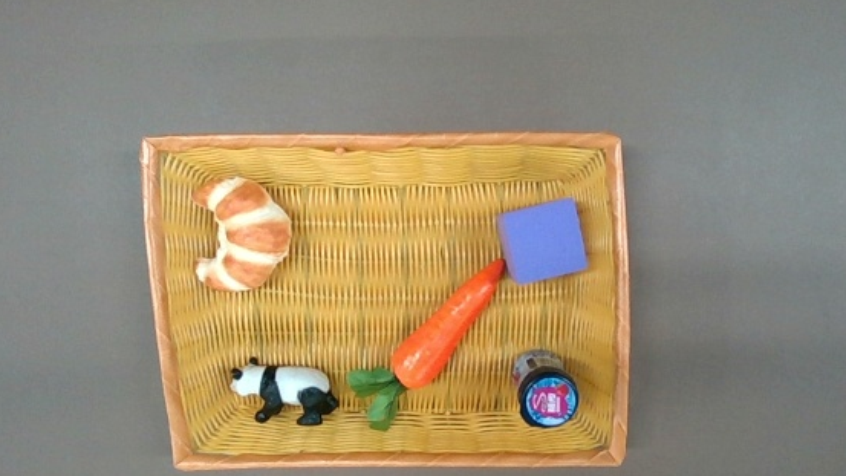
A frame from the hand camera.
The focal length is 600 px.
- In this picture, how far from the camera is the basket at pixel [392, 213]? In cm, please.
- approx. 54.4 centimetres
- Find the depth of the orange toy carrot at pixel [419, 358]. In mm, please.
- approx. 519 millimetres
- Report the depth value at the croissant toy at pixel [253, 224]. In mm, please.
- approx. 497 millimetres
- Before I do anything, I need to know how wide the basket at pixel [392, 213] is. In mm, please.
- approx. 274 millimetres
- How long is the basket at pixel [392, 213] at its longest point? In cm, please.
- approx. 39.6 centimetres
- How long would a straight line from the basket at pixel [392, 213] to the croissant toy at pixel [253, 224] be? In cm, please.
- approx. 12.2 centimetres
